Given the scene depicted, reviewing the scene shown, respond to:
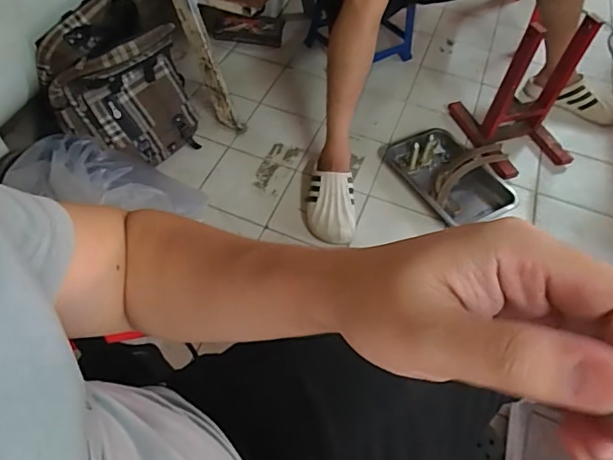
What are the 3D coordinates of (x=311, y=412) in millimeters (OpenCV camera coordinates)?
(2, 137, 397)

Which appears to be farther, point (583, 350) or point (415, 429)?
point (415, 429)

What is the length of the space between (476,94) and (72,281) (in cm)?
139.9

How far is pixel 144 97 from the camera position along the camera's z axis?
1.120 m

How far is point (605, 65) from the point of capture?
1516 millimetres

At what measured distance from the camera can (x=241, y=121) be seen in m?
1.310

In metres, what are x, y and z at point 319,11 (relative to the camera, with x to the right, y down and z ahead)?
(0.037, -0.670, 1.429)

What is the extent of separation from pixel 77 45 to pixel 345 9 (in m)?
0.550

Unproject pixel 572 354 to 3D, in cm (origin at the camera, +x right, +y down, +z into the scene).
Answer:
(7.3, 3.3, 14.4)

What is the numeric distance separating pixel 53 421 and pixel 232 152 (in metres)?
1.096

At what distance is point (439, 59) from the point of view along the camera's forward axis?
152.3 cm

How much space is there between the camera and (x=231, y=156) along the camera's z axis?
1.250 metres

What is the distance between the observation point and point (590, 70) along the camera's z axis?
4.834ft

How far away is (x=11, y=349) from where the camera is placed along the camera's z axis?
8.07 inches

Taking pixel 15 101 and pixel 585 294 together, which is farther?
pixel 15 101

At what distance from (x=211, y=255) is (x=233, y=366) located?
0.200 meters

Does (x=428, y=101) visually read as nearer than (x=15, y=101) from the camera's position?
No

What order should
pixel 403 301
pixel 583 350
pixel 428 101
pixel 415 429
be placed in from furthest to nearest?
1. pixel 428 101
2. pixel 415 429
3. pixel 403 301
4. pixel 583 350

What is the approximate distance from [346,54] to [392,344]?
3.000ft

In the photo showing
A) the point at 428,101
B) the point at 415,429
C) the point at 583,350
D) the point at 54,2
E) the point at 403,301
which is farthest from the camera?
the point at 428,101

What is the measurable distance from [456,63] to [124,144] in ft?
3.448

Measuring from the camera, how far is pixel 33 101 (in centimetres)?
101.0

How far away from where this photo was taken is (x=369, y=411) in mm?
402
